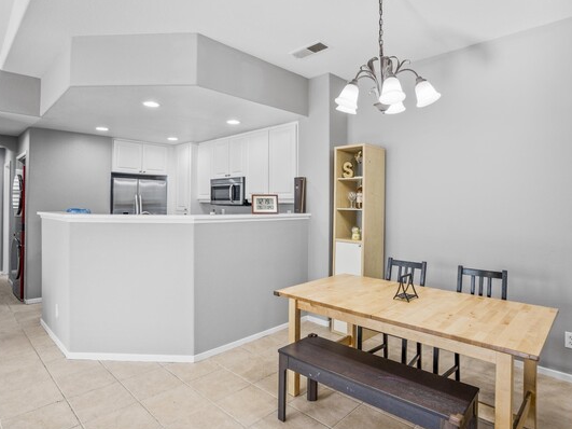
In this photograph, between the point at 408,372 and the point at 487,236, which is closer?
the point at 408,372

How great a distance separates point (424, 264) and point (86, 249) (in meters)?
2.81

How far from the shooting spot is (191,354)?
9.96 ft

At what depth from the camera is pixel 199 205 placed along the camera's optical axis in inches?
229

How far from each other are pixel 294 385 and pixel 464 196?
89.5 inches

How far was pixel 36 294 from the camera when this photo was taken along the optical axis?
4.77 metres

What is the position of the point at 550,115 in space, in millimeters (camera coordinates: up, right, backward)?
(793, 2125, -2907)

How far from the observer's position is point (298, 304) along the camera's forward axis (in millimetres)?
2486

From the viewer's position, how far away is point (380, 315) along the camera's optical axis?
2012 mm

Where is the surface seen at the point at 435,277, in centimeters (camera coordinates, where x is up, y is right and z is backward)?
(-62, 147, -354)

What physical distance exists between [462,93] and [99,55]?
330 cm

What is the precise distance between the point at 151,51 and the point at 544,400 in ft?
13.4

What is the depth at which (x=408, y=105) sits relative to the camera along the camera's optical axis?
12.1ft

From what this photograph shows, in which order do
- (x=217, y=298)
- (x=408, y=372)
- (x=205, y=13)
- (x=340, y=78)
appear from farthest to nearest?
(x=340, y=78) > (x=217, y=298) > (x=205, y=13) > (x=408, y=372)

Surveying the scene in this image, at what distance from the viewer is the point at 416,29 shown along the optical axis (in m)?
3.00

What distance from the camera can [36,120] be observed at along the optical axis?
4.22 meters

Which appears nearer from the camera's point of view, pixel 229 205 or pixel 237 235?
pixel 237 235

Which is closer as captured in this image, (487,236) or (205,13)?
(205,13)

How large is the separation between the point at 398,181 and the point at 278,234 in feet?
4.55

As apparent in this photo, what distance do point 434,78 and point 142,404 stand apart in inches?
149

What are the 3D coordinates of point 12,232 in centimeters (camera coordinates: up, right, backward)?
(-28, -437, -549)

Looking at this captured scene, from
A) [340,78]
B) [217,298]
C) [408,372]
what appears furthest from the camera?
[340,78]

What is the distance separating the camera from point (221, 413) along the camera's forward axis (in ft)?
7.67
